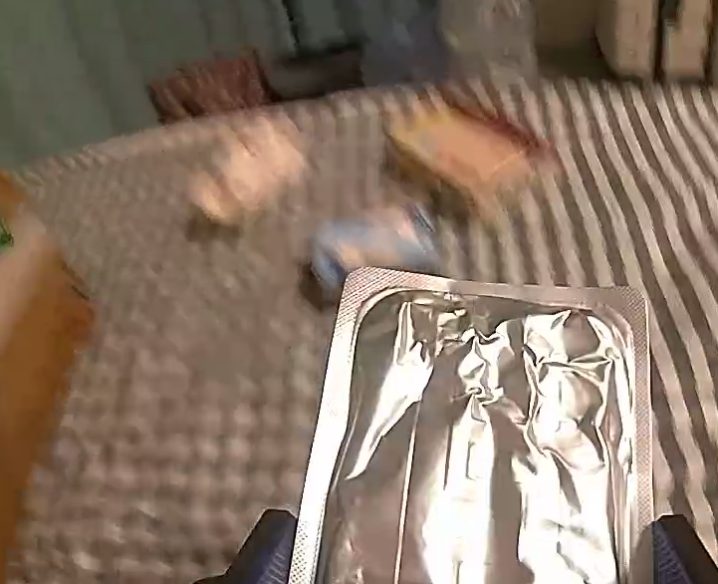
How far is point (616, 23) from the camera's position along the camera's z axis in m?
1.442

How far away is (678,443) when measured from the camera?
0.257 metres

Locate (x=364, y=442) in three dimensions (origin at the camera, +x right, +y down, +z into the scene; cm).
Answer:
(0.1, 2.9, 11.5)

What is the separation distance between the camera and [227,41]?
1.876 m

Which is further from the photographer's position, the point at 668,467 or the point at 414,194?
the point at 414,194

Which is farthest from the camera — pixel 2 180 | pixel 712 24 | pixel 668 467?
pixel 712 24

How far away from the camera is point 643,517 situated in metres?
0.098

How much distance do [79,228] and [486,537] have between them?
0.503m

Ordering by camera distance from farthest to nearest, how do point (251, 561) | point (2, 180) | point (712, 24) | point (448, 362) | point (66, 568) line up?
point (712, 24) > point (2, 180) > point (66, 568) > point (448, 362) > point (251, 561)

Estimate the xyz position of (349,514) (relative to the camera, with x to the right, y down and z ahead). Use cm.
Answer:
(-0.3, 4.1, 10.8)

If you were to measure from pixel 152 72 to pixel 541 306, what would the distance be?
163.2 cm

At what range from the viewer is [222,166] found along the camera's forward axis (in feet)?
1.442

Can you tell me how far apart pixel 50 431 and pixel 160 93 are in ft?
4.639

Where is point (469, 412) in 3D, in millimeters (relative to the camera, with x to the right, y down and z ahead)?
(21, 23, 115)

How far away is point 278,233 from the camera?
0.438m

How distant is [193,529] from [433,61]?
58.61 inches

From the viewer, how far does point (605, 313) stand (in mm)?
123

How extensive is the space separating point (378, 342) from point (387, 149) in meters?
0.346

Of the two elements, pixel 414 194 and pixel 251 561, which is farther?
pixel 414 194

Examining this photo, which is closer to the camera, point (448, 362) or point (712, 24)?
point (448, 362)

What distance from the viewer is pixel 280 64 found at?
203.3 cm

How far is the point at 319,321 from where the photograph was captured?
1.224ft

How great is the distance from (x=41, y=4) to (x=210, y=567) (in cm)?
120.5
